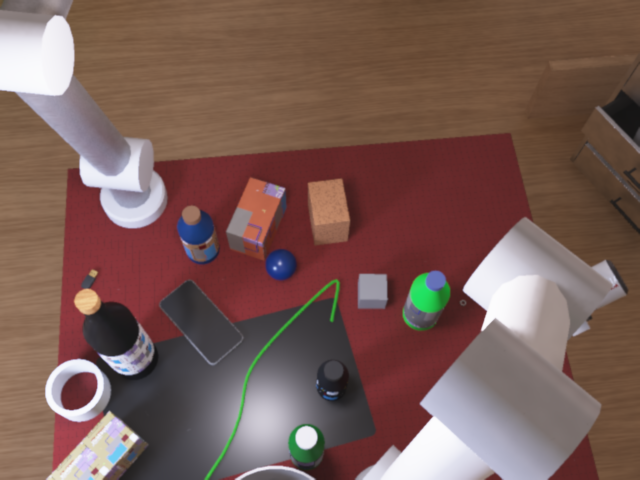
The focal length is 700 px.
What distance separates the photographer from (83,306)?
93.3 cm

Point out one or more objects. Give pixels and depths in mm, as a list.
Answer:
- bottle (198,235): 1187 mm

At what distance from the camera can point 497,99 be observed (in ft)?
7.83

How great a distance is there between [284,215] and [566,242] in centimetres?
118.0

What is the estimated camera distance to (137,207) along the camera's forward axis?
50.91 inches

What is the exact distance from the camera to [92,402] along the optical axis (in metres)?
1.13

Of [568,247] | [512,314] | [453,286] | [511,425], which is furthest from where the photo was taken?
[568,247]

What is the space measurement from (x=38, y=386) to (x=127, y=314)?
42.97 inches

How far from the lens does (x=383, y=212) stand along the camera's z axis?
1.34 meters

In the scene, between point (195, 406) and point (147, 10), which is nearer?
point (195, 406)

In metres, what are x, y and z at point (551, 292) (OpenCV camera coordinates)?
(0.220, 0.050, 0.665)

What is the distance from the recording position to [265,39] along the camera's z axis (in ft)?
8.13

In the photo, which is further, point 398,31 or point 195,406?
point 398,31

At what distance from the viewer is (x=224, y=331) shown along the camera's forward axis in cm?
122.4

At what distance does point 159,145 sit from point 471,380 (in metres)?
1.90

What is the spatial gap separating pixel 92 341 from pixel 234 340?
0.892 feet

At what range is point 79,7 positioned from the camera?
252.5 cm

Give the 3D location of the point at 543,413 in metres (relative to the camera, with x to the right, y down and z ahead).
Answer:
(0.174, 0.135, 0.544)
